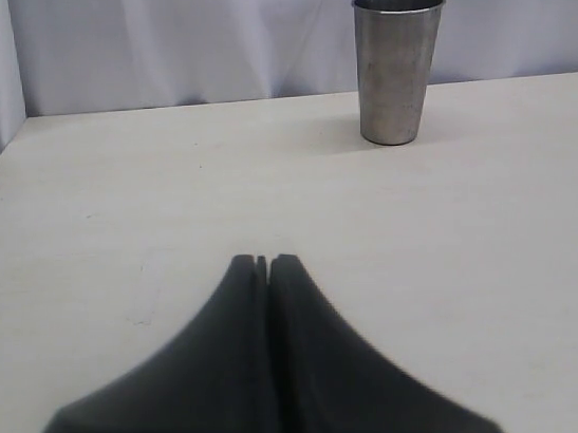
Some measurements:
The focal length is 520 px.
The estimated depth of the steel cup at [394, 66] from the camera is 494 millimetres.
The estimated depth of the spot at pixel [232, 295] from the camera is 95 millimetres.
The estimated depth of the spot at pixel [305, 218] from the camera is 453 millimetres.
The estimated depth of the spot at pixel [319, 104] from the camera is 645 millimetres.
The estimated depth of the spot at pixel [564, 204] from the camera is 452 millimetres.
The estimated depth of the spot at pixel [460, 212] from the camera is 449 millimetres.
